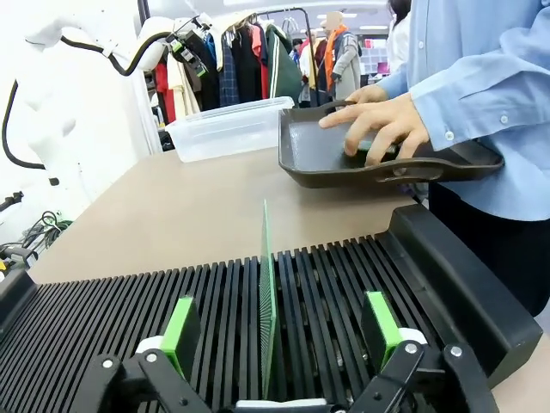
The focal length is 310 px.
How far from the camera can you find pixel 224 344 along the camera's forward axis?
196mm

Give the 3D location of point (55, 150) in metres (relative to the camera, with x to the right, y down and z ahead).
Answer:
(-0.668, -0.191, 0.758)

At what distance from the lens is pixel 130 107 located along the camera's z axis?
1838 mm

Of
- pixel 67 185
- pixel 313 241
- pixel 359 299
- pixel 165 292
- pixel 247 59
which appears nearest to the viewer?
pixel 359 299

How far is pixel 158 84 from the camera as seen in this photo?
1894 millimetres

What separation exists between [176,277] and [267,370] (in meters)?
0.151

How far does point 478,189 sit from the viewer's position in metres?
0.330

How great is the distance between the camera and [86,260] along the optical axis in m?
0.373

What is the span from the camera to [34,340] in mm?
206

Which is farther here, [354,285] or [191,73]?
[191,73]

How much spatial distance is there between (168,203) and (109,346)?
34.5 centimetres

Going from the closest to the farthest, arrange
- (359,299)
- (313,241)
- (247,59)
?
(359,299) → (313,241) → (247,59)

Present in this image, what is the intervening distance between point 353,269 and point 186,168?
56.7cm

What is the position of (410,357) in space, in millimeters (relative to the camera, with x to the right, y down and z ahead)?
(43, 47, 86)

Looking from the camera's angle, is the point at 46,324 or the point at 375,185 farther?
the point at 375,185

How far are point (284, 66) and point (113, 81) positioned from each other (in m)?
1.098

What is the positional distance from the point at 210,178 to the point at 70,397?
495 millimetres

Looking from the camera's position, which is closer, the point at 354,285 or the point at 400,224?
the point at 354,285

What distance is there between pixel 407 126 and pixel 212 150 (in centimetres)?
52.7

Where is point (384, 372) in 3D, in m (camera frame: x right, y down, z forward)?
(0.033, 0.048, 0.082)

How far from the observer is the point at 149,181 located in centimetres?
67.9

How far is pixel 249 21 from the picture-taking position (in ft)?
5.789

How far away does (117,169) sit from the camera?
1.891 meters
